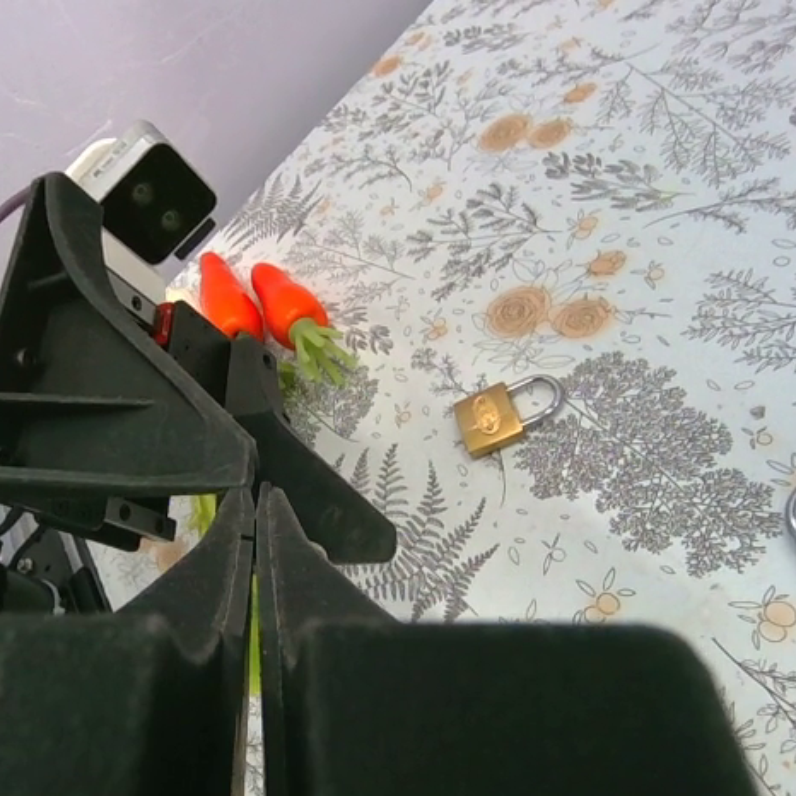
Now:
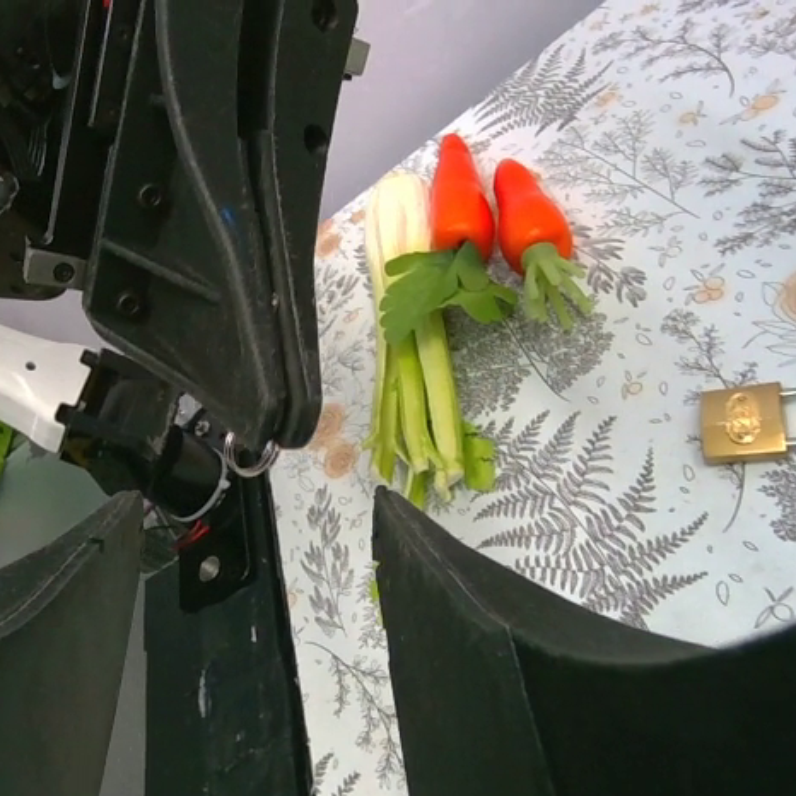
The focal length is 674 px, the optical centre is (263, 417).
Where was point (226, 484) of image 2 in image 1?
[60, 609]
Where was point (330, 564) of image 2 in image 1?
hidden
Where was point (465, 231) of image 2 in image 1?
[237, 323]
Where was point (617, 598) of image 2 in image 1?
[439, 590]
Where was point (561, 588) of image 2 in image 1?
[393, 599]
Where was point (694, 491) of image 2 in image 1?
[470, 483]
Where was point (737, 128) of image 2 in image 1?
[422, 212]
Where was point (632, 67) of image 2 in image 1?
[337, 181]
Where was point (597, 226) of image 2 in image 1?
[342, 300]
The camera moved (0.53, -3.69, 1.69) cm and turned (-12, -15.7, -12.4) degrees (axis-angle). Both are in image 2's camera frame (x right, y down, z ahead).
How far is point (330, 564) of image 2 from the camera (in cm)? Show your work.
Match in image 1: hidden, so can't triangulate
Depth ≈ 43.1 cm
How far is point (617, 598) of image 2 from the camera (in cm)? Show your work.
Match in image 1: (439, 590)
Lens distortion: small
Without the rotation = (439, 590) rotated by (12, 15.7, 12.4) degrees = (614, 513)
Disparity in y = 513 - 598 = -85 px
Pixels from centre = 513 - 417 = 96 px
Depth = (focal length × move down - pixels from centre × move ahead) / disparity = (674 × (-3.69) - 96 × 1.69) / (-85) = (-2487.06 - 162.24) / (-85) = -2649.3 / (-85) = 31.2 cm
